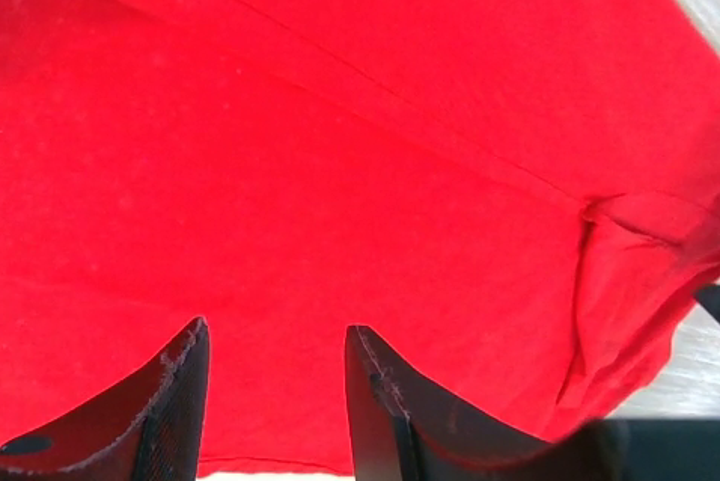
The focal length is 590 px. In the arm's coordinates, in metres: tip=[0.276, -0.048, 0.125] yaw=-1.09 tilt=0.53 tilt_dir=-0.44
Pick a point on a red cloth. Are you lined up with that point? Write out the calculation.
Red cloth: pixel (113, 116)
Where the gripper would land: (162, 164)
Gap right in the picture ~ -0.017 m
Gap up in the picture ~ 0.022 m
Picture right, in the arm's axes = (cos(yaw), sin(yaw)) = (cos(-1.09), sin(-1.09)) = (0.462, -0.887)
Picture up, in the arm's axes = (-sin(yaw), cos(yaw)) = (0.887, 0.462)
Move = gap right * picture right + gap up * picture up = -0.017 * (0.462, -0.887) + 0.022 * (0.887, 0.462) = (0.012, 0.025) m
Goal = tip + move = (0.276, -0.048) + (0.012, 0.025) = (0.288, -0.023) m
Length of the move = sqrt(0.012**2 + 0.025**2) = 0.028 m
Lined up (within 0.02 m)? 0.028 >= 0.02, so no
